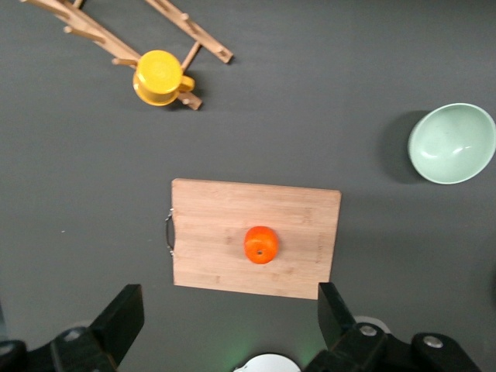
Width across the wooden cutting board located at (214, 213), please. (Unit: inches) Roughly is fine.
approx. 13 in
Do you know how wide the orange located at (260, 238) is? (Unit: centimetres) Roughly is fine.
approx. 6 cm
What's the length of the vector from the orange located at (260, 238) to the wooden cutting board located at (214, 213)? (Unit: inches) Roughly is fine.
approx. 4 in
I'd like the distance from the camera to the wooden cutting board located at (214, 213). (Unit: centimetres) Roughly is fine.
approx. 61 cm
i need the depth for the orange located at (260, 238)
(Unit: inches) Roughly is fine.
approx. 22 in
